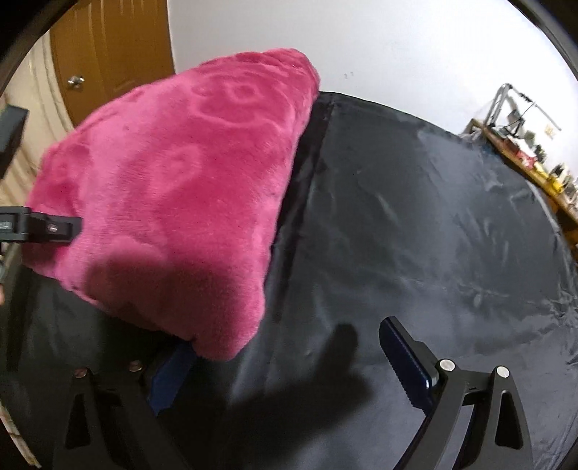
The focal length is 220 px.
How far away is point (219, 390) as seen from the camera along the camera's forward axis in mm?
102

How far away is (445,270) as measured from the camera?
0.509 feet

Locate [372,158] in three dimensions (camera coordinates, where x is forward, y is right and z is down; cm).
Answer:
(23.9, 9.6, -9.1)

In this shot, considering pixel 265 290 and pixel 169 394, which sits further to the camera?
pixel 265 290

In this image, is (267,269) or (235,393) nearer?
(235,393)

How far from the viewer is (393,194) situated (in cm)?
20.4

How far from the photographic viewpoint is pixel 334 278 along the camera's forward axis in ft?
0.489

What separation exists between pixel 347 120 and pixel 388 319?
292 millimetres

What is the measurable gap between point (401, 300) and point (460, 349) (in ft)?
0.220

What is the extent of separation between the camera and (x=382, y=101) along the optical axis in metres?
1.118

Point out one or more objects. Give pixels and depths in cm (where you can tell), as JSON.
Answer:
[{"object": "black cloth", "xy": [416, 217], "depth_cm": 18.8}, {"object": "garment", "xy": [173, 188]}]

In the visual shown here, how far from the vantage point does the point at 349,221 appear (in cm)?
18.0

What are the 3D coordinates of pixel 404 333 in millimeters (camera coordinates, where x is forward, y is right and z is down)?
(87, 54, 45)

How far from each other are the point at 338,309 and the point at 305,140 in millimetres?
200

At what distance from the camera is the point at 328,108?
0.317 metres

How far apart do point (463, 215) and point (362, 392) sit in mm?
216

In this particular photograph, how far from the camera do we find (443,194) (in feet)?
0.702
